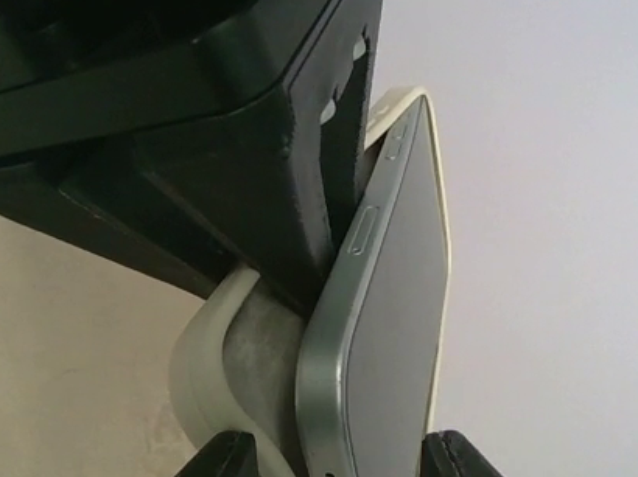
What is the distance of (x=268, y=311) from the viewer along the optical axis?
11.1cm

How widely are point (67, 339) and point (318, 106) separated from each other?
345mm

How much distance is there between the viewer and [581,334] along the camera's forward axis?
47.5 cm

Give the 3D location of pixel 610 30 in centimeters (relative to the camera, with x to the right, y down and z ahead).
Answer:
(22.4, -16.0, 46.2)

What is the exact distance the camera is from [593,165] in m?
0.470

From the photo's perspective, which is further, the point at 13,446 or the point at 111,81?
the point at 13,446

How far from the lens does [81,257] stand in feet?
1.346

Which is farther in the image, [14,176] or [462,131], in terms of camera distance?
[462,131]

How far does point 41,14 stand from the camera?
71mm

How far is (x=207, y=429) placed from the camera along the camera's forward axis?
0.094 metres

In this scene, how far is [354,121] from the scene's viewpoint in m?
0.122

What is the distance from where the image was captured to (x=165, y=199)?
0.103 metres

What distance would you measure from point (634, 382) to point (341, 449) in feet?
1.470

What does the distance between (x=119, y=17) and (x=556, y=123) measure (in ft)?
1.521

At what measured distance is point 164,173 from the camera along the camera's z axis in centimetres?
7.9

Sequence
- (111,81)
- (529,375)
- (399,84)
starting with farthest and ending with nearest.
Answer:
(399,84) → (529,375) → (111,81)

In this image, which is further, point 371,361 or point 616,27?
point 616,27

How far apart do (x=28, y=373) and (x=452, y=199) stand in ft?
1.158

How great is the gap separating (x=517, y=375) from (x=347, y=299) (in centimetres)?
44.8

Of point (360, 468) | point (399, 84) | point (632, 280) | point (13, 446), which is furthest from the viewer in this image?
point (399, 84)

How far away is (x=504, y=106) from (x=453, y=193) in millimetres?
84

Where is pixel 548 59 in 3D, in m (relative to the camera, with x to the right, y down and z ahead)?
(0.184, -0.144, 0.486)

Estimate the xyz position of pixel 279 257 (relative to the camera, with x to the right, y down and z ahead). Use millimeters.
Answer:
(-6, 3, 99)
